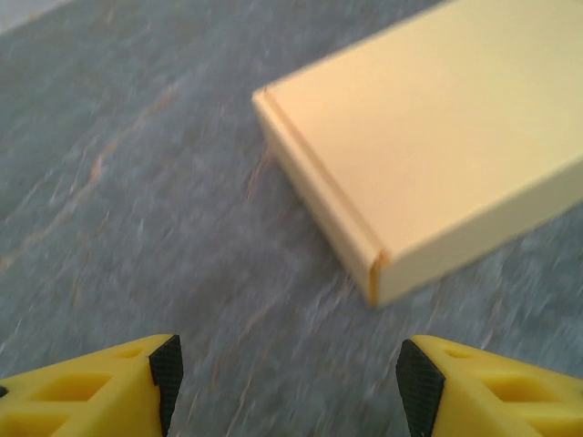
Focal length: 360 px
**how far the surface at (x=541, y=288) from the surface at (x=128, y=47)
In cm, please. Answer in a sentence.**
I get 32.9 centimeters.

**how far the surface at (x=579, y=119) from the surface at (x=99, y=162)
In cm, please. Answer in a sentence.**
I get 24.2 centimeters.

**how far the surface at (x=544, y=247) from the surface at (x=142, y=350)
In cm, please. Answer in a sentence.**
I get 15.0 centimeters.

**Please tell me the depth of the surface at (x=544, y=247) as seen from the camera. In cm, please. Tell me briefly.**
14.2 centimeters.

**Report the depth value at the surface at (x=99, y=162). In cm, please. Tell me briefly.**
Somewhere near 22.6 centimeters.

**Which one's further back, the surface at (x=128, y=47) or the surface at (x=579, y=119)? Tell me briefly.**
Farther: the surface at (x=128, y=47)

